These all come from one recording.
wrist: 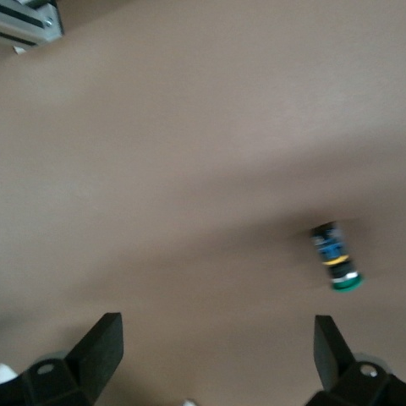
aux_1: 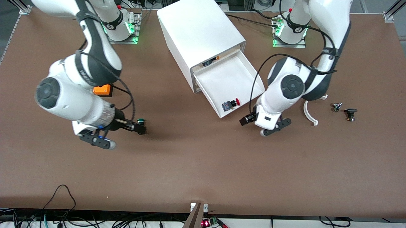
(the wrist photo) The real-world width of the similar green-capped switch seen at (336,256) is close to 3 cm.
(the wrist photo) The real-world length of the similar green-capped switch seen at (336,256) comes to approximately 8 cm.
